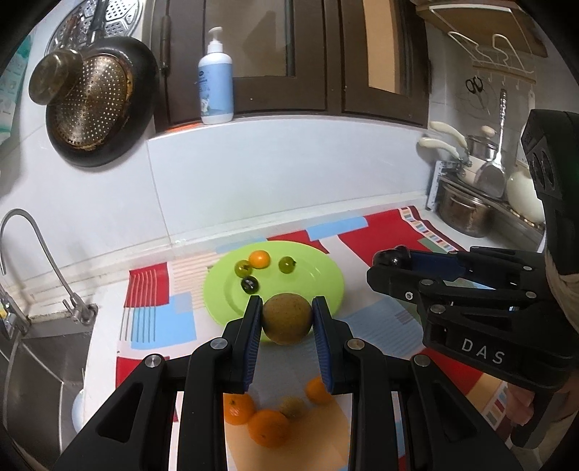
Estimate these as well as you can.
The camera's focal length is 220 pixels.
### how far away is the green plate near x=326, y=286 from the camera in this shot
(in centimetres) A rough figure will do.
34 cm

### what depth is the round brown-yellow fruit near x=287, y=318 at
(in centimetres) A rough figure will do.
10 cm

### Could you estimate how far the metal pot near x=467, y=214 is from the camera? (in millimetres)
455 mm

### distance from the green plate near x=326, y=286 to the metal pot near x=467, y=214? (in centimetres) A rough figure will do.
47 cm

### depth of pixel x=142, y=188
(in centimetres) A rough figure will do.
32 cm

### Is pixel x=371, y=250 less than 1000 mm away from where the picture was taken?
yes

